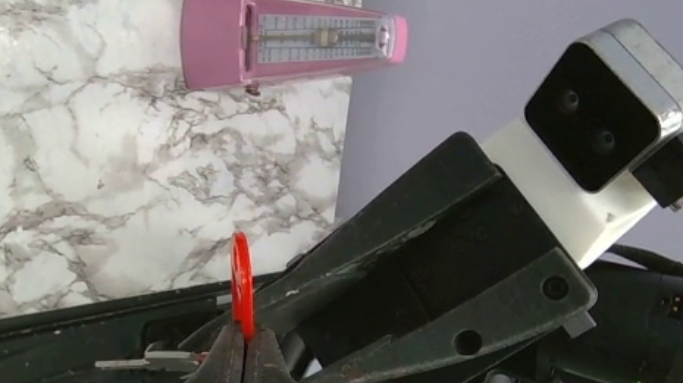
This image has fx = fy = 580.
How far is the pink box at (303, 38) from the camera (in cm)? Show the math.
True span ~ 21.2 cm
Edge pixels: (179, 38), (407, 38)
Apparent span = 407 - 179 = 228 px
Distance = focal length * true span / apparent span = 580 * 21.2 / 228 = 53.9 cm
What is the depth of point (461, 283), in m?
0.21
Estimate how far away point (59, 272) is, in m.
0.49
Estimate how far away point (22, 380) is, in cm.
48.6
